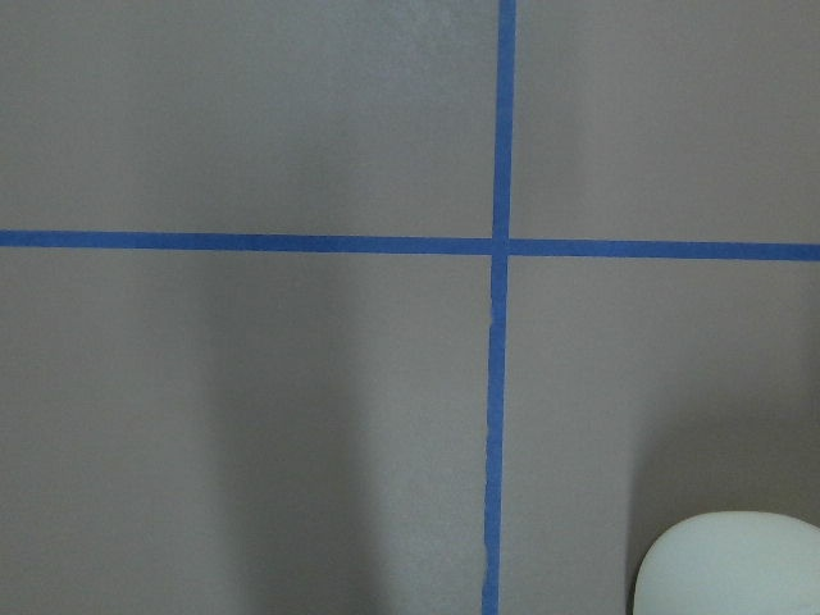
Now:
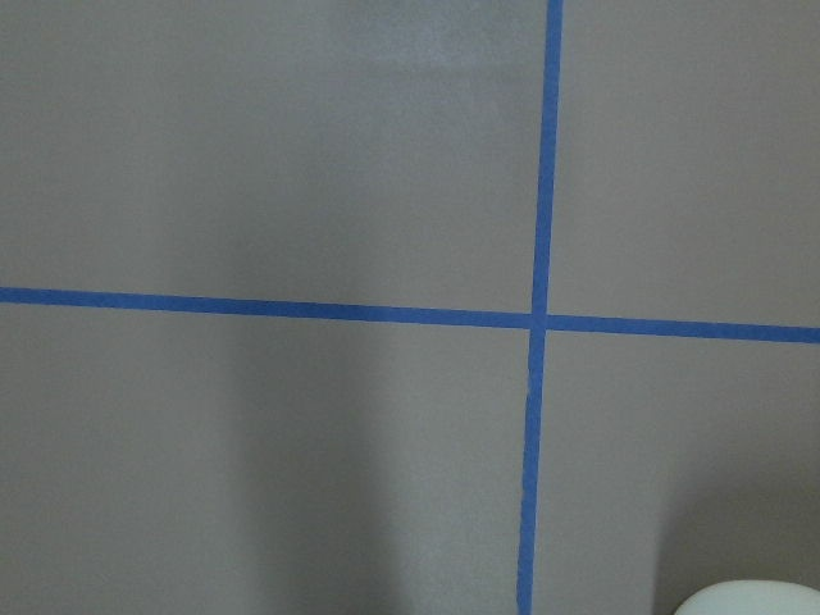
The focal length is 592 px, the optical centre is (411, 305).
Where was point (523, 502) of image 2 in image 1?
[489, 439]
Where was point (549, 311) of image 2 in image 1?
[510, 236]
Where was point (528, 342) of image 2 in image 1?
[490, 269]
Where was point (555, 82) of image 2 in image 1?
out of view
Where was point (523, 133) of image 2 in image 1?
[479, 43]
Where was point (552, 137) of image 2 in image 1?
[510, 46]
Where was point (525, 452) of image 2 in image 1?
[490, 386]
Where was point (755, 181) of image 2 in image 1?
[729, 87]
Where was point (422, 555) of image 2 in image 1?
[384, 497]
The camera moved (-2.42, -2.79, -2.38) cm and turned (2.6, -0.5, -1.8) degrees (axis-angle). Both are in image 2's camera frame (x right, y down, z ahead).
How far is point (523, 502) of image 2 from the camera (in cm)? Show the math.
Match in image 1: (489, 439)
Lens distortion: small
Without the rotation = (489, 439) rotated by (-2.6, 0.5, 1.8) degrees = (490, 470)
Parallax in x = 490 - 523 = -33 px
Pixels from centre = 490 - 411 = 79 px
Depth = (focal length * move right - pixels from centre * move ahead) / parallax = (592 * (-2.42) - 79 * (-2.38)) / (-33) = (-1432.64 - (-188.02)) / (-33) = -1244.62 / (-33) = 37.7 cm
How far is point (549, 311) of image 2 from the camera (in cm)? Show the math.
Match in image 1: (510, 236)
Lens distortion: small
Without the rotation = (510, 236) rotated by (-2.6, 0.5, 1.8) degrees = (517, 266)
Parallax in y = 266 - 311 = -45 px
Pixels from centre = 266 - 305 = -39 px
Depth = (focal length * move down - pixels from centre * move ahead) / parallax = (592 * (-2.79) - (-39) * (-2.38)) / (-45) = (-1651.68 - 92.82) / (-45) = -1744.5 / (-45) = 38.8 cm
